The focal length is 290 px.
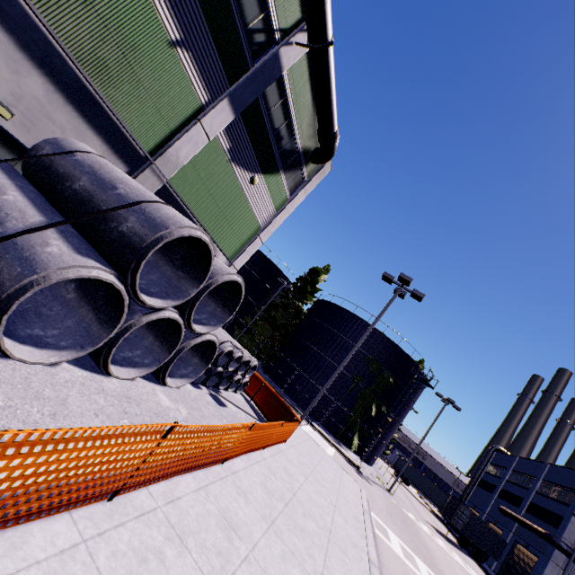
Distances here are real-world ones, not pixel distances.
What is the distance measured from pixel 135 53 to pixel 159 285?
7.51 m

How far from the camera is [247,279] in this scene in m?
40.9

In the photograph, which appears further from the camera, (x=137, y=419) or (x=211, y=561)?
(x=137, y=419)

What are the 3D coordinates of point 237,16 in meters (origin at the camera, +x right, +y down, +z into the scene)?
(-1.81, -9.86, 10.46)

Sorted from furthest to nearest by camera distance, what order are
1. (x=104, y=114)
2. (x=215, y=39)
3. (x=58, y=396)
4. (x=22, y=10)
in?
(x=215, y=39) → (x=104, y=114) → (x=22, y=10) → (x=58, y=396)

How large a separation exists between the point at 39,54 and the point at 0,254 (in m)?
6.48

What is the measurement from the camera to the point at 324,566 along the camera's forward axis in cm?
593

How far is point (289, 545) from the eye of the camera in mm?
5609

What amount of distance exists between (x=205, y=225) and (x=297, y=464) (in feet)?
38.0

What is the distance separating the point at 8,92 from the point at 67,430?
950 centimetres

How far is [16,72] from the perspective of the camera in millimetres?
7234

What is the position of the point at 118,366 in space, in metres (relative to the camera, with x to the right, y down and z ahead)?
(-4.09, 1.90, 6.95)

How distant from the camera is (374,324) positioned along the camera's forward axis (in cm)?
1523

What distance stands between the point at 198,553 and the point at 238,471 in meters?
3.05

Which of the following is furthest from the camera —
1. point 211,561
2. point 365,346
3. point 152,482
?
point 365,346

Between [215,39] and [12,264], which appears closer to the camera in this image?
[12,264]

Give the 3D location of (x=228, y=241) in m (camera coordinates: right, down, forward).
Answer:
(-3.44, -2.71, 16.83)

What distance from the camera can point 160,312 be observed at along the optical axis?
6547 mm

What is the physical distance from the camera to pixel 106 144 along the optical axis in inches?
376

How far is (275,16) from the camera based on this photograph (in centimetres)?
1154

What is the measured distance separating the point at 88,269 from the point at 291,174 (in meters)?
15.4

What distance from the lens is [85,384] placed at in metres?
5.44

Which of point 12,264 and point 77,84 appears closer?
point 12,264
